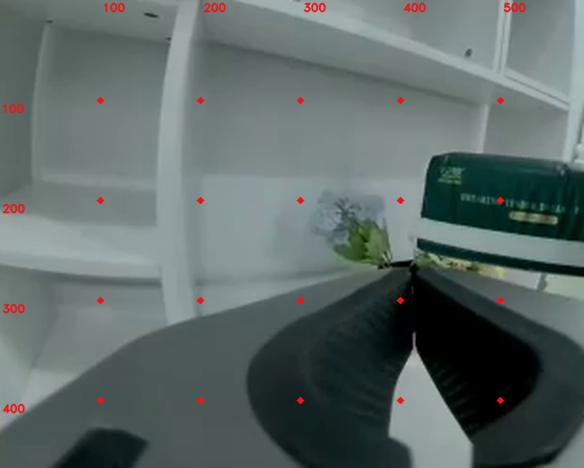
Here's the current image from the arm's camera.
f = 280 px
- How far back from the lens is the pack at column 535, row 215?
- The range from the camera to the pack at column 535, row 215 is 5.8 inches.
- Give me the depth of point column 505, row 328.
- The z-distance from the camera to point column 505, row 328 is 2.4 inches.
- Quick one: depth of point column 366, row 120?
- The distance between the camera and point column 366, row 120 comes out to 21.3 inches.
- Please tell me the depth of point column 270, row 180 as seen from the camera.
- Measured from the camera, point column 270, row 180 is 21.6 inches away.
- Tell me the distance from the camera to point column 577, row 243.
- Point column 577, row 243 lies at roughly 5.1 inches from the camera.
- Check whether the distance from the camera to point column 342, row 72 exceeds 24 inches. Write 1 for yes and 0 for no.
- 0
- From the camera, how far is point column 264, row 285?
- Relative to the camera, point column 264, row 285 sits at a depth of 24.3 inches.
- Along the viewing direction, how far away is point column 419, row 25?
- Looking through the camera, point column 419, row 25 is about 17.0 inches away.
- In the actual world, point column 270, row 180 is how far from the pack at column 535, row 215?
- Going straight from point column 270, row 180 to the pack at column 535, row 215 covers 18.0 inches.
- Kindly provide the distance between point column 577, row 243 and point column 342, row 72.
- The segment joining point column 577, row 243 and point column 342, row 72 has a length of 19.4 inches.
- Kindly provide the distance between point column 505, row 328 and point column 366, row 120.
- Point column 366, row 120 lies at a distance from point column 505, row 328 of about 21.6 inches.
